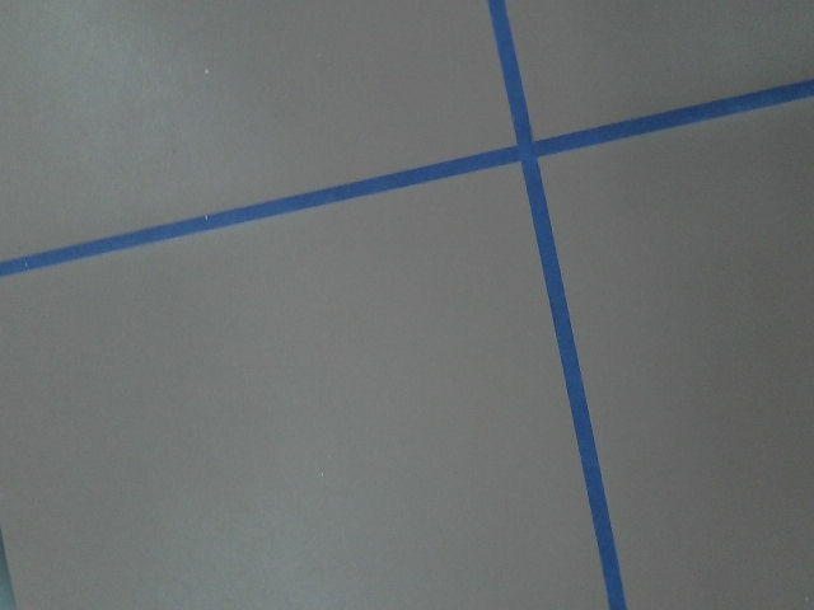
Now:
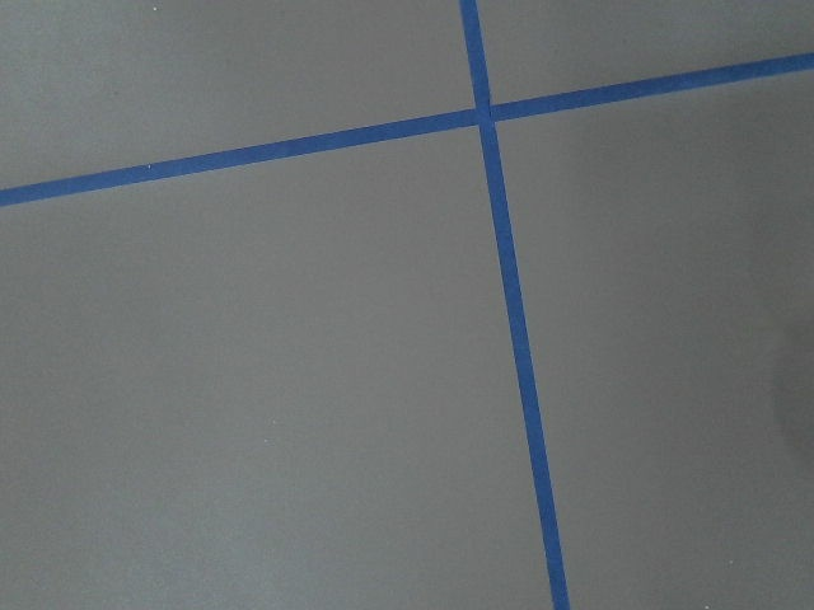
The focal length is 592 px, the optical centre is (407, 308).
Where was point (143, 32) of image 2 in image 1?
[197, 92]
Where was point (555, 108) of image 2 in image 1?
[598, 140]
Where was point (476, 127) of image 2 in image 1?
[518, 164]
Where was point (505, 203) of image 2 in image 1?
[551, 238]
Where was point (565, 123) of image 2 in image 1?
[609, 155]
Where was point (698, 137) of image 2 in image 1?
[751, 161]
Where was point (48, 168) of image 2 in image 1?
[115, 224]
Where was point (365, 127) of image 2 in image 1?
[409, 170]
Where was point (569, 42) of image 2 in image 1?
[610, 73]
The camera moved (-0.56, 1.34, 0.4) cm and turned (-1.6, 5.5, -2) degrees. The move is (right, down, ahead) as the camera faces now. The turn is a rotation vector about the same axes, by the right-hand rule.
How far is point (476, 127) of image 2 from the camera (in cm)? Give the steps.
Match in image 1: (518, 164)
Lens distortion: small
Corrected for the turn = (518, 164) rotated by (1.6, -5.5, 2) degrees = (466, 151)
Disparity in y = 151 - 127 = 24 px
Pixels from centre = 151 - 308 = -157 px
Depth = (focal length × move down - pixels from centre × move ahead) / disparity = (592 × 1.34 - (-157) × 0.4) / 24 = (793.28 - (-62.8)) / 24 = 856.08 / 24 = 35.7 cm
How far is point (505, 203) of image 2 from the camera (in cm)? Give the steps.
Match in image 1: (551, 238)
Lens distortion: small
Corrected for the turn = (551, 238) rotated by (1.6, -5.5, 2) degrees = (495, 227)
Disparity in y = 227 - 203 = 24 px
Pixels from centre = 227 - 308 = -81 px
Depth = (focal length × move down - pixels from centre × move ahead) / disparity = (592 × 1.34 - (-81) × 0.4) / 24 = (793.28 - (-32.4)) / 24 = 825.68 / 24 = 34.4 cm
